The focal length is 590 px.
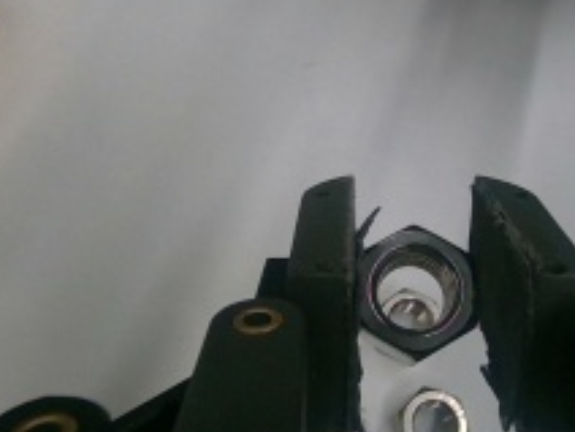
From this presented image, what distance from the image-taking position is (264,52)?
24.9 centimetres

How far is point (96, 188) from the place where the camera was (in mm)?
220

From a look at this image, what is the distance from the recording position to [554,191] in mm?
228

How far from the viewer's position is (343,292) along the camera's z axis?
0.256 ft

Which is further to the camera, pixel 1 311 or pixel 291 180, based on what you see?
pixel 291 180

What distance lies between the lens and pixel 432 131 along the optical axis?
0.237m

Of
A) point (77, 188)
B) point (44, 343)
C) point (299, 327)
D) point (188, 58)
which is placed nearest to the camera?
point (299, 327)

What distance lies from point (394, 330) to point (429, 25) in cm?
20.9

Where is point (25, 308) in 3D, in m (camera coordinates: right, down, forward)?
(-0.083, 0.029, 0.201)

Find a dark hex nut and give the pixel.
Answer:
[413, 297]

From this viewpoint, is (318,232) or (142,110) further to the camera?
(142,110)

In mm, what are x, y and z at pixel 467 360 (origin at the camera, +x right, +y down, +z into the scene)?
(62, 50, 199)

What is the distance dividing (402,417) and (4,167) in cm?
16.2

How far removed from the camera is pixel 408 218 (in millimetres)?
220

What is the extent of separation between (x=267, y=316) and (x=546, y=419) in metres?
0.040

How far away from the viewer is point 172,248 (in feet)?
0.694

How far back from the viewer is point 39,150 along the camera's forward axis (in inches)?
8.85

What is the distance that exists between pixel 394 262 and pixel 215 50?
0.595ft
